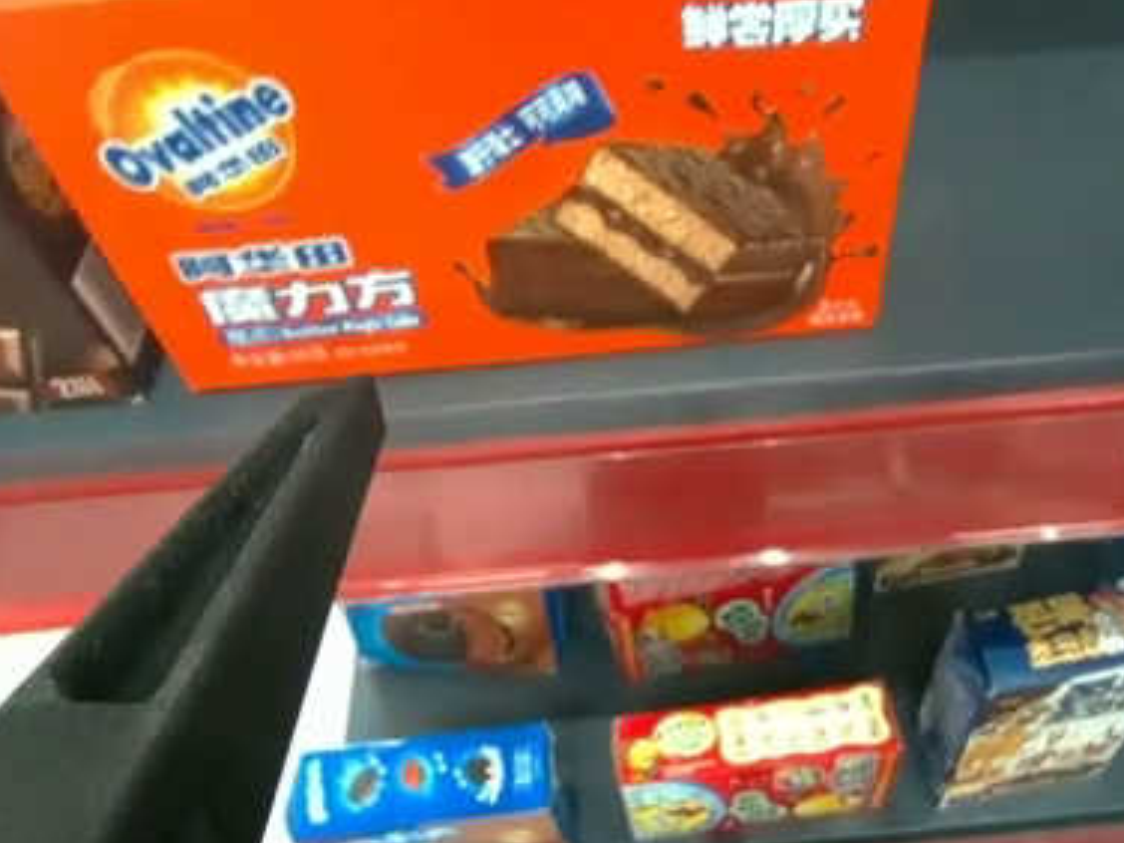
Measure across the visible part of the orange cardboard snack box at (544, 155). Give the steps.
Actual size ≈ 17.4 cm
Endpoints: (46, 155), (901, 155)
Size in the image = 901 - 46 = 855 px
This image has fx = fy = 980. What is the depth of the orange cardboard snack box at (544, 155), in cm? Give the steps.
Distance = focal length · actual size / size in the image = 980 · 17.4 / 855 = 19.9 cm
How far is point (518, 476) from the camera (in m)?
0.24
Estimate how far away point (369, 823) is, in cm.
49.9
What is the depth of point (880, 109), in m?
0.20
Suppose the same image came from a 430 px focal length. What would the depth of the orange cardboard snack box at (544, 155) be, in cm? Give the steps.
Distance = focal length · actual size / size in the image = 430 · 17.4 / 855 = 8.8 cm
